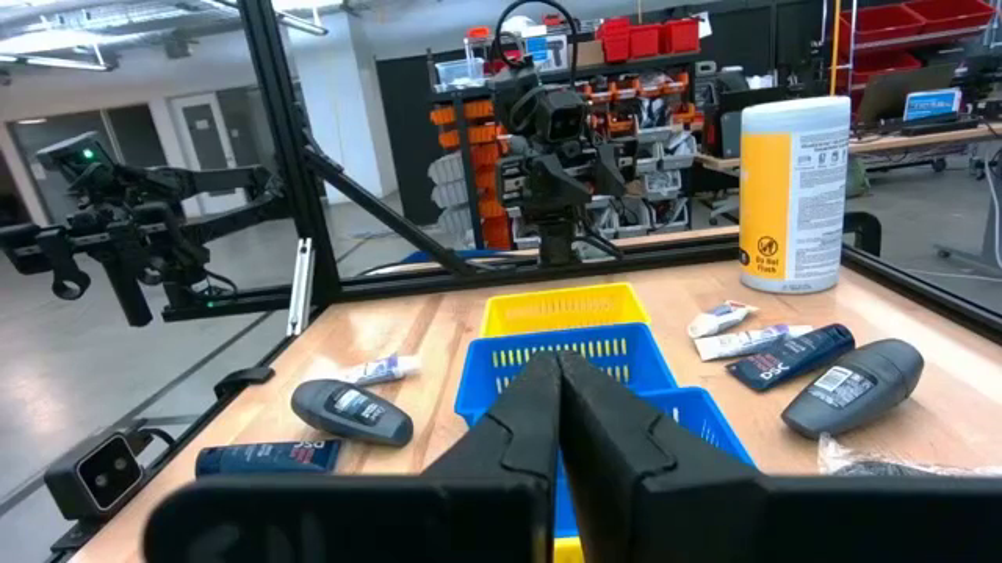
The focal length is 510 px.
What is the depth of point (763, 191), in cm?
57.0
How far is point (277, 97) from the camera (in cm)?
68.8
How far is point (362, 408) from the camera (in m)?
0.416
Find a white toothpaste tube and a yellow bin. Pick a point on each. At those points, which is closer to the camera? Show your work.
White toothpaste tube: pixel (746, 343), depth ≈ 46.6 cm
Yellow bin: pixel (592, 305), depth ≈ 54.0 cm
Comparison: 46.6 < 54.0
Answer: white toothpaste tube
